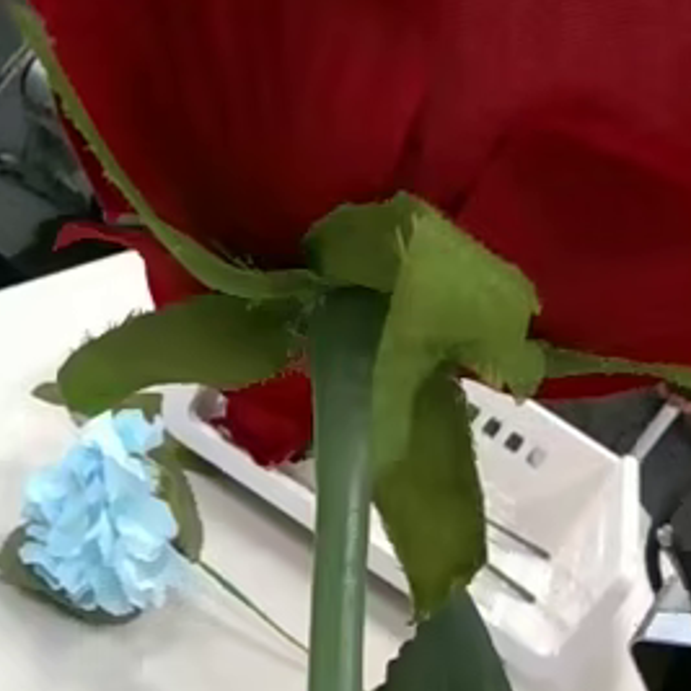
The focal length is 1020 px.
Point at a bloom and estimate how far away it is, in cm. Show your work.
Location: (102, 524)
Edge pixels: (82, 433), (107, 612)
Size in pixels = sqrt((107 - 82)**2 + (612 - 433)**2) = 181 px
Actual size ~ 10.8 cm
Depth = focal length * actual size / size in pixels = 1020 * 10.8 / 181 = 60.9 cm
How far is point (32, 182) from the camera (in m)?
2.56
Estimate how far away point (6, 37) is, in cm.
408.2
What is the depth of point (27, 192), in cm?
253.4
